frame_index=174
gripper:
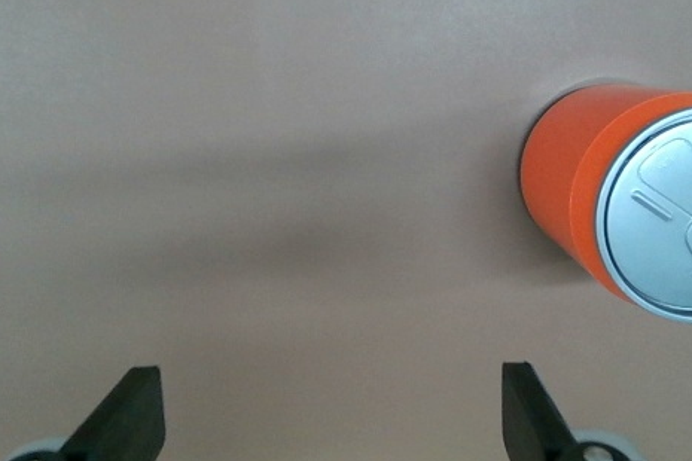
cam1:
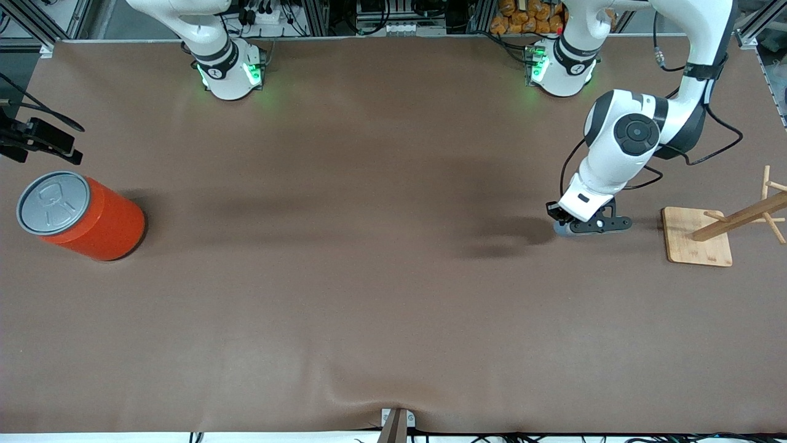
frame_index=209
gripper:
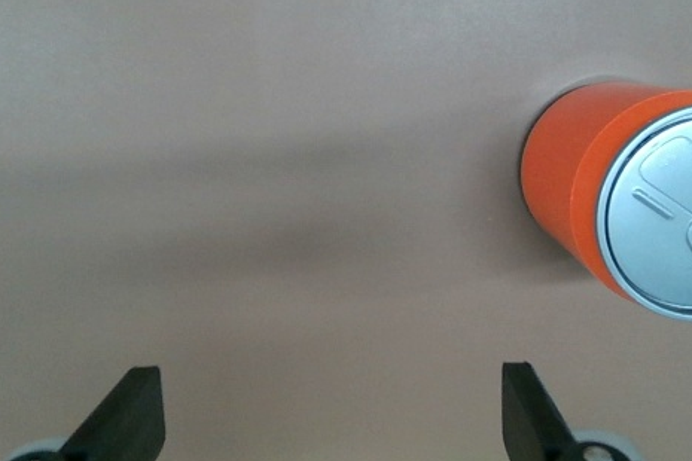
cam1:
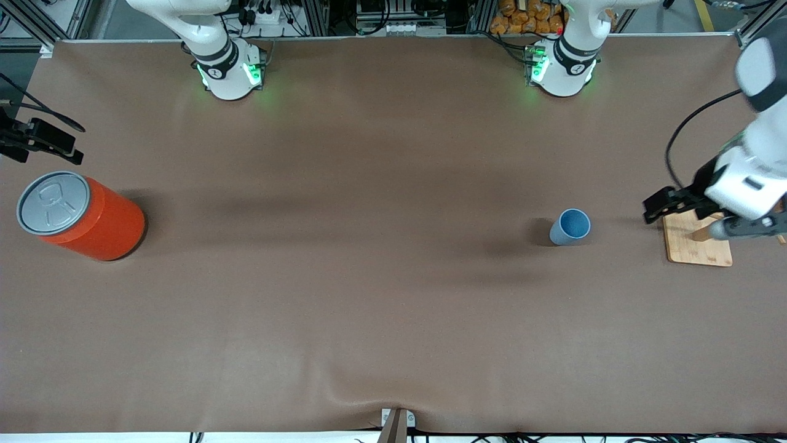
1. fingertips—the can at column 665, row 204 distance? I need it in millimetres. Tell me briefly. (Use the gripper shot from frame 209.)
About 345 millimetres straight-line.
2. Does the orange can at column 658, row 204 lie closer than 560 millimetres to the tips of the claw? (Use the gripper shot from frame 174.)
Yes.
